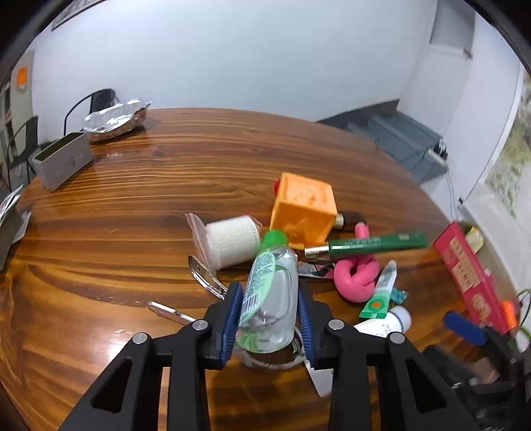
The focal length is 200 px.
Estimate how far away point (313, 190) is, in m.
0.193
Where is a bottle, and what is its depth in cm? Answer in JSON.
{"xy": [266, 327], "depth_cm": 9.7}
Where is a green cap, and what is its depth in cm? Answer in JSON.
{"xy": [275, 238], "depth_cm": 15.8}
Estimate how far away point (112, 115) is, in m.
0.373
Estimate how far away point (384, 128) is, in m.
1.443
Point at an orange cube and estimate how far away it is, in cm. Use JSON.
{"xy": [305, 211], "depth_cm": 17.6}
